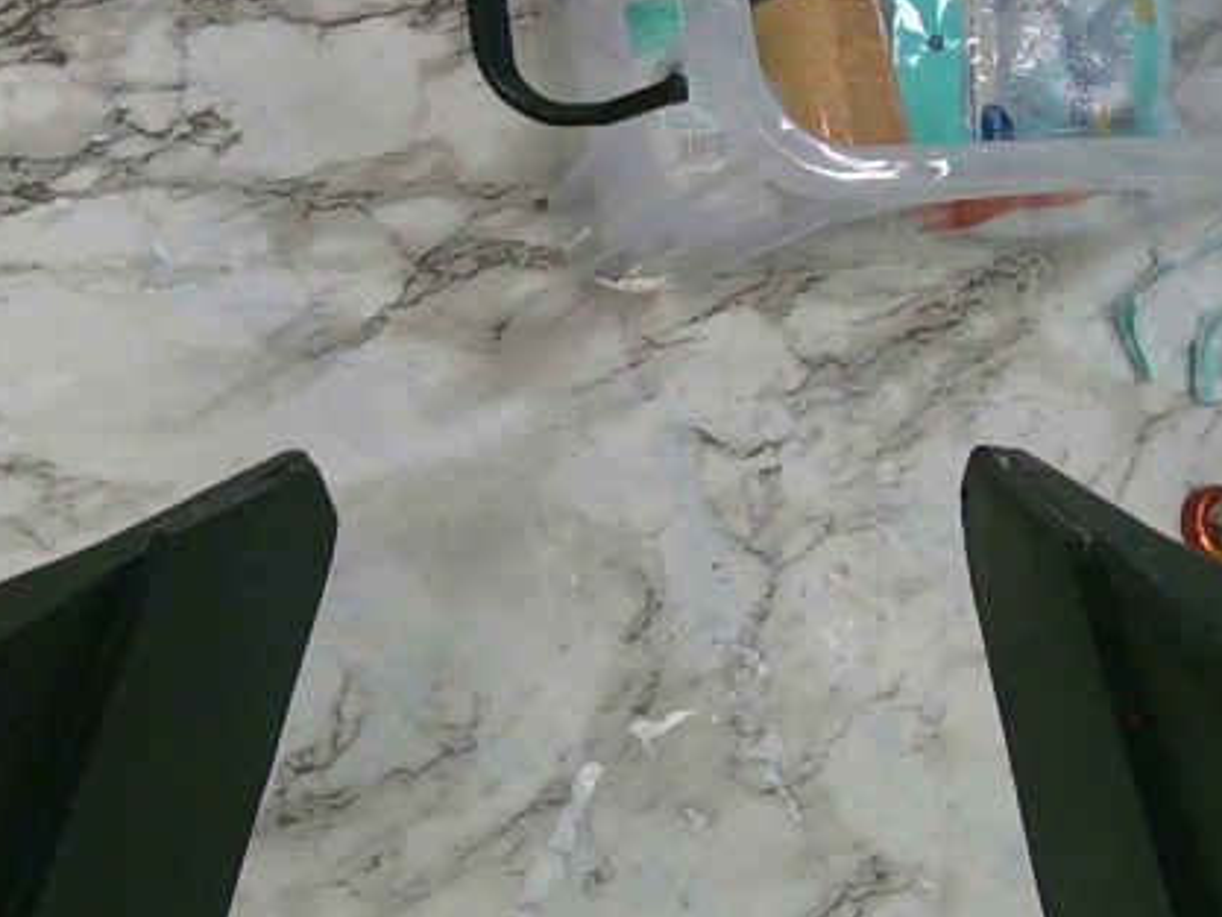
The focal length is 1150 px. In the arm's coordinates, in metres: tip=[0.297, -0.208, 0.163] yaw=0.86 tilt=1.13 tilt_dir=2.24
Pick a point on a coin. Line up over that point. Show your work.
Coin: pixel (1217, 522)
Spot straight below the gripper: (434, 529)
Gap right in the picture ≈ 0.251 m
Gap up in the picture ≈ 0.005 m
Picture right, in the arm's axes = (cos(yaw), sin(yaw)) = (cos(0.86), sin(0.86)) = (0.652, 0.758)
Picture up, in the arm's axes = (-sin(yaw), cos(yaw)) = (-0.758, 0.652)
Move = gap right × picture right + gap up × picture up = 0.251 × (0.652, 0.758) + 0.005 × (-0.758, 0.652) = (0.160, 0.194) m
Goal = tip + move = (0.297, -0.208) + (0.160, 0.194) = (0.457, -0.014) m
Length of the move = √(0.160² + 0.194²) = 0.251 m
Lined up to begin with (within 0.02 m)? 0.251 ≥ 0.02, so no
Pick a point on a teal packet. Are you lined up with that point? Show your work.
Teal packet: pixel (942, 10)
Spot straight below the gripper: (434, 529)
Gap right in the picture ≈ 0.129 m
Gap up in the picture ≈ 0.146 m
Picture right, in the arm's axes = (cos(yaw), sin(yaw)) = (cos(0.86), sin(0.86)) = (0.652, 0.758)
Picture up, in the arm's axes = (-sin(yaw), cos(yaw)) = (-0.758, 0.652)
Move = gap right × picture right + gap up × picture up = 0.129 × (0.652, 0.758) + 0.146 × (-0.758, 0.652) = (-0.027, 0.193) m
Goal = tip + move = (0.297, -0.208) + (-0.027, 0.193) = (0.270, -0.015) m
Length of the move = √((-0.027)² + 0.193²) = 0.195 m
Lined up (within 0.02 m)? 0.195 ≥ 0.02, so no
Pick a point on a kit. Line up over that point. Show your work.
Kit: pixel (628, 109)
Spot straight below the gripper: (434, 529)
Gap right in the picture ≈ 0.019 m
Gap up in the picture ≈ 0.078 m
Picture right, in the arm's axes = (cos(yaw), sin(yaw)) = (cos(0.86), sin(0.86)) = (0.652, 0.758)
Picture up, in the arm's axes = (-sin(yaw), cos(yaw)) = (-0.758, 0.652)
Move = gap right × picture right + gap up × picture up = 0.019 × (0.652, 0.758) + 0.078 × (-0.758, 0.652) = (-0.047, 0.065) m
Goal = tip + move = (0.297, -0.208) + (-0.047, 0.065) = (0.250, -0.143) m
Length of the move = √((-0.047)² + 0.065²) = 0.080 m
Lined up to begin with (within 0.02 m)? 0.080 ≥ 0.02, so no
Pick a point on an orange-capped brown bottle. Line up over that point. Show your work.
Orange-capped brown bottle: pixel (810, 42)
Spot straight below the gripper: (434, 529)
Gap right in the picture ≈ 0.082 m
Gap up in the picture ≈ 0.124 m
Picture right, in the arm's axes = (cos(yaw), sin(yaw)) = (cos(0.86), sin(0.86)) = (0.652, 0.758)
Picture up, in the arm's axes = (-sin(yaw), cos(yaw)) = (-0.758, 0.652)
Move = gap right × picture right + gap up × picture up = 0.082 × (0.652, 0.758) + 0.124 × (-0.758, 0.652) = (-0.041, 0.143) m
Goal = tip + move = (0.297, -0.208) + (-0.041, 0.143) = (0.256, -0.065) m
Length of the move = √((-0.041)² + 0.143²) = 0.149 m
Lined up to begin with (within 0.02 m)? 0.149 ≥ 0.02, so no
